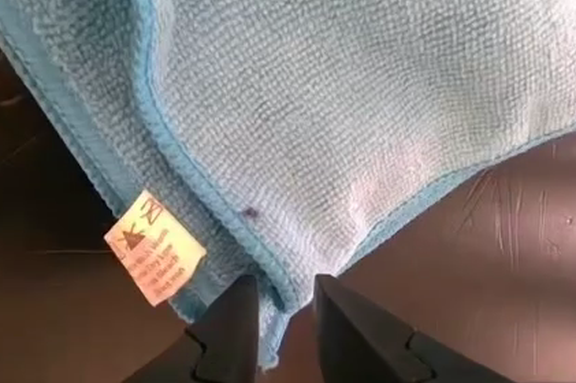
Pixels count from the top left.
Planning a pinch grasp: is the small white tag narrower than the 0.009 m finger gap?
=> No
